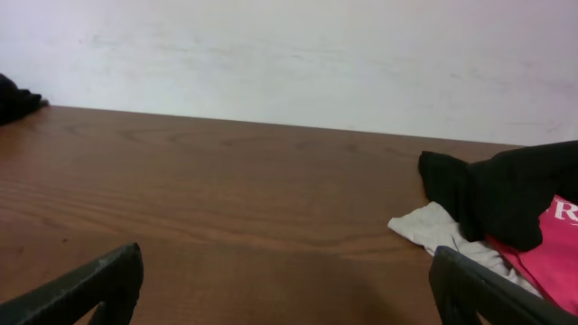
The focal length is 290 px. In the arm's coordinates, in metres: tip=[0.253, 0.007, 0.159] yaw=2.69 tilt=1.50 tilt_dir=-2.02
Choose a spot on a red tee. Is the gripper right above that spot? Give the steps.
Red tee: pixel (550, 248)
Where the gripper would land: below the image
Gap right in the image ≈ 0.258 m
Gap up in the image ≈ 0.143 m
Image right, in the arm's axes = (cos(yaw), sin(yaw)) = (cos(2.69), sin(2.69)) = (-0.900, 0.436)
Image up, in the arm's axes = (-sin(yaw), cos(yaw)) = (-0.436, -0.900)
Move = gap right × image right + gap up × image up = 0.258 × (-0.900, 0.436) + 0.143 × (-0.436, -0.900) = (-0.295, -0.016) m
Goal = tip + move = (0.253, 0.007) + (-0.295, -0.016) = (-0.042, -0.009) m
Distance to move = √((-0.295)² + (-0.016)²) = 0.295 m
Lined up (within 0.02 m)? 0.295 ≥ 0.02, so no
